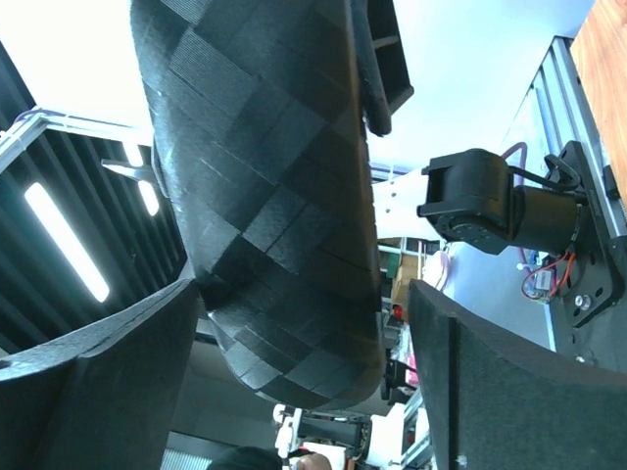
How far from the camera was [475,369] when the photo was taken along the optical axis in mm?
84

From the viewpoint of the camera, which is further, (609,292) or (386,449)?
(386,449)

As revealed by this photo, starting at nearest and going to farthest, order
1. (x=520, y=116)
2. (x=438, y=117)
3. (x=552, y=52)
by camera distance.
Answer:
(x=552, y=52) < (x=520, y=116) < (x=438, y=117)

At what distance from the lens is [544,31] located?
567 millimetres

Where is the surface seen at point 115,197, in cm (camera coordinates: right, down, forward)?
(-152.0, -29.0, 323.1)

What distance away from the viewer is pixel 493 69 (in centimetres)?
62.2

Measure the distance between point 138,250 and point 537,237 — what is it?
12.265 feet

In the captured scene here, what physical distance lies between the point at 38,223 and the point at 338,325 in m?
2.92

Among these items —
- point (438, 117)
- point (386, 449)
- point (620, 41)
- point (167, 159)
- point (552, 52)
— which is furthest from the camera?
point (386, 449)

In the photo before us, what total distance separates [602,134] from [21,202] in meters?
2.77

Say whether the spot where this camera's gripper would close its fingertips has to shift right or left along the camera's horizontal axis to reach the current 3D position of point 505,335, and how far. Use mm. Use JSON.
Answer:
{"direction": "right", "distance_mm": 47}

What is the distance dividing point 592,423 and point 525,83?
0.70 metres

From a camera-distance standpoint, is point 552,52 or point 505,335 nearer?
point 505,335

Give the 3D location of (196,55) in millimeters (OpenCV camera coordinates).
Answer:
(-28, -43, 99)

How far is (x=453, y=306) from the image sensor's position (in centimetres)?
11.2

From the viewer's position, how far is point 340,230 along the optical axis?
4.50 inches

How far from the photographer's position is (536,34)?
57.2cm

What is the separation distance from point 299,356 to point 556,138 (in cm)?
50.8

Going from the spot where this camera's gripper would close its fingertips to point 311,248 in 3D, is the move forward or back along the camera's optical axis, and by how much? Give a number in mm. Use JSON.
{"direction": "back", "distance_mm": 34}

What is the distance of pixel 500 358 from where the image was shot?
3.03 inches

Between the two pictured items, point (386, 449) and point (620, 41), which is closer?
point (620, 41)

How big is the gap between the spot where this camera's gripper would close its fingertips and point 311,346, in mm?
25

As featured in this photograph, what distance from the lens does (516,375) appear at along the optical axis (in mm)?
68

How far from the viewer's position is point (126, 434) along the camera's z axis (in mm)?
94

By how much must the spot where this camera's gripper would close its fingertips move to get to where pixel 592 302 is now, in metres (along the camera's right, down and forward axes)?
(0.244, 0.039, 0.208)

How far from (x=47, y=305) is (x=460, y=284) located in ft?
9.47

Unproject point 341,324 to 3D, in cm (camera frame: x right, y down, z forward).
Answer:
(0.8, 2.7, 12.7)
